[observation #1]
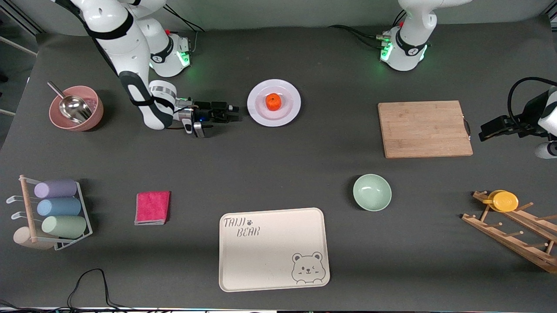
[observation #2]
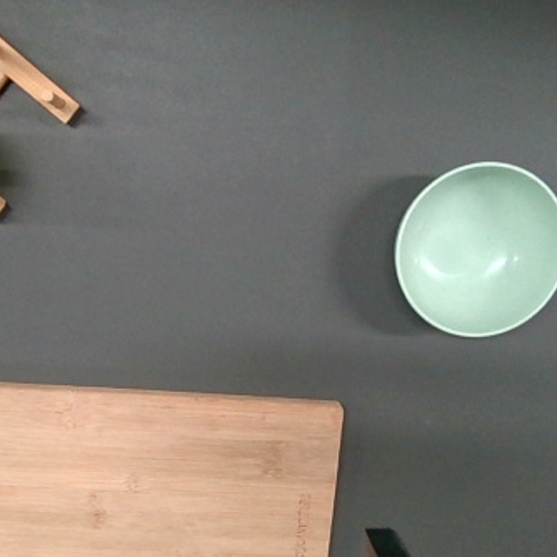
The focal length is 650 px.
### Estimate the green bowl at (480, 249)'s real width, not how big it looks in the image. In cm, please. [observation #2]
about 14cm

